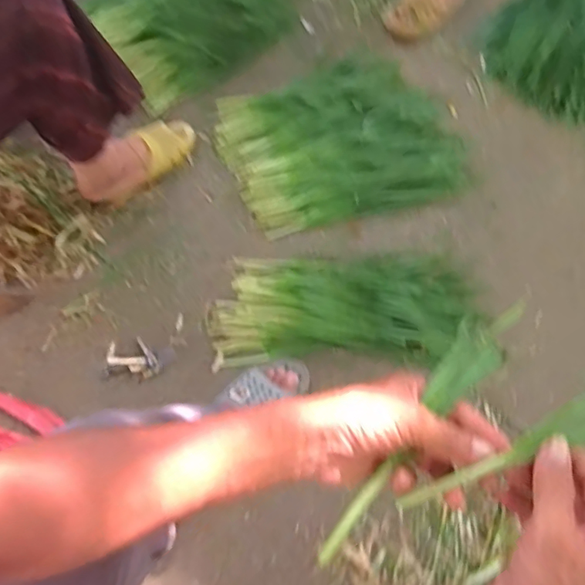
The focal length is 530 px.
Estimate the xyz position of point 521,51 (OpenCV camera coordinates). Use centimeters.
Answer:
(52.6, -55.3, 120.1)

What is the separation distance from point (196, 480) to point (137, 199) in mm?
828

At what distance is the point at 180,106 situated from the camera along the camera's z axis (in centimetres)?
122.1

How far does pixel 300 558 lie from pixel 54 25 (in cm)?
81.4

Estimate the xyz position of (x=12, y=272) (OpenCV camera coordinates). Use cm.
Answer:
(-50.0, -3.4, 101.9)

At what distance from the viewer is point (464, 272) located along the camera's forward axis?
100.3 cm

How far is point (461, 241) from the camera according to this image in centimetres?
104.4

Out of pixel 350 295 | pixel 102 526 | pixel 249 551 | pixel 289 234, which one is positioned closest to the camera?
pixel 102 526

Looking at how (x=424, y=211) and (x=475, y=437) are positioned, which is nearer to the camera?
(x=475, y=437)

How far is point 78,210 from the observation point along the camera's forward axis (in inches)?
42.26

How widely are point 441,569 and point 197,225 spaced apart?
742 millimetres

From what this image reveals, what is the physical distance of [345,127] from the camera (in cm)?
112.9

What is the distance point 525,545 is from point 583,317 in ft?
2.622

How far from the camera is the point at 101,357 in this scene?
37.25 inches

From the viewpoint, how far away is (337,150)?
1100 millimetres

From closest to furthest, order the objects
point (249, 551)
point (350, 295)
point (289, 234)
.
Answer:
point (249, 551)
point (350, 295)
point (289, 234)

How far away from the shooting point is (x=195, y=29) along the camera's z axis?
1.205 metres

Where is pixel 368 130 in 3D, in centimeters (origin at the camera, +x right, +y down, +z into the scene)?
(16.2, -34.1, 112.8)

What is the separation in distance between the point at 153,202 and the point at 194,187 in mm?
85

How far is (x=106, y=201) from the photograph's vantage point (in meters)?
1.099

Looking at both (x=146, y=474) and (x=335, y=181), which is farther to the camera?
(x=335, y=181)

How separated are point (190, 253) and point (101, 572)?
0.704m

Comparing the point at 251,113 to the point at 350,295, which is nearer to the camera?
the point at 350,295
